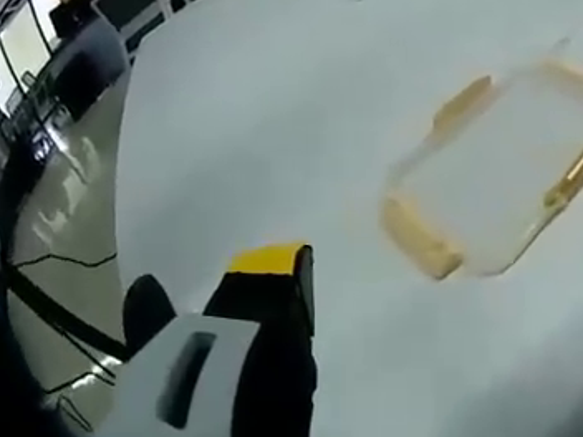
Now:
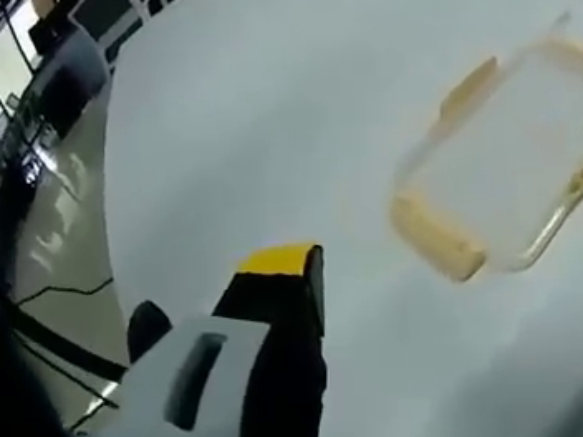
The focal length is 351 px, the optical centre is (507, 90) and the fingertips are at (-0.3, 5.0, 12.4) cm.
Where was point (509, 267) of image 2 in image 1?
[484, 271]
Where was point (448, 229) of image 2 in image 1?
[429, 230]
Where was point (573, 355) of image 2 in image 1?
[545, 359]
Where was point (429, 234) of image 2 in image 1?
[412, 233]
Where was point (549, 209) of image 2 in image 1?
[527, 220]
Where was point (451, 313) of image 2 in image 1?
[426, 309]
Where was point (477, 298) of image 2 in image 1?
[453, 298]
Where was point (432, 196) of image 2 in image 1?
[421, 200]
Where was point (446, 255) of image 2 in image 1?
[424, 254]
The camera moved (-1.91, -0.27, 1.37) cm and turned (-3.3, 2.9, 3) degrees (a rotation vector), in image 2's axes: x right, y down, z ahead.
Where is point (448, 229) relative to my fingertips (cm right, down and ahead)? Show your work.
Match in image 1: (429, 230)
Lens distortion: significant, but it mostly cancels in the depth
With the camera's turn undone = (429, 230) rotated by (3.3, -2.9, -3) degrees = (419, 213)
Shift in x = 419 − 448 = -29 px
Pixels from centre = 419 − 507 = -88 px
Depth = (focal length × move right − pixels from centre × move ahead) ÷ shift = (351 × (-1.91) − (-88) × 1.37) ÷ (-29) = (-670.41 − (-120.56)) ÷ (-29) = -549.85 ÷ (-29) = 19.0 cm
Right of the camera ≈ -3.4 cm
Down from the camera ≈ 8.0 cm
Offset = (right, down, depth) − fingertips = (-3.4, 8.0, 19.0) − (-0.3, 5.0, 12.4) = (-3.1, 3.0, 6.6) cm
Between the fingers? no
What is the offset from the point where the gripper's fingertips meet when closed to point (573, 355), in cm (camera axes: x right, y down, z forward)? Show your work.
Match in image 1: (545, 359)
Lens distortion: too large to triangulate
Depth ≈ 14.0 cm
Right of the camera ≈ 3.4 cm
Down from the camera ≈ 13.6 cm
Offset = (right, down, depth) − fingertips = (3.4, 13.6, 14.0) − (-0.3, 5.0, 12.4) = (3.7, 8.6, 1.6) cm
Between the fingers? no
